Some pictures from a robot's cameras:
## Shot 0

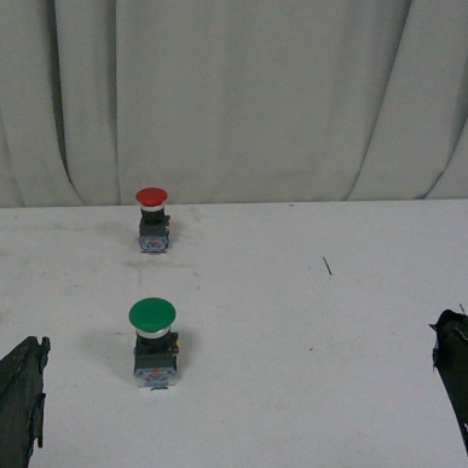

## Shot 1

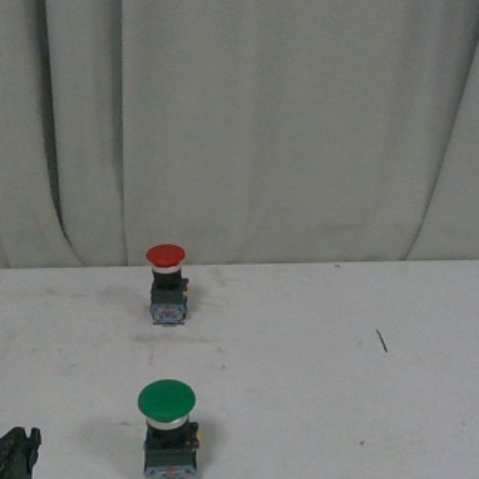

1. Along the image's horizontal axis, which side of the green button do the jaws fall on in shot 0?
right
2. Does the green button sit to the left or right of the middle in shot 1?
left
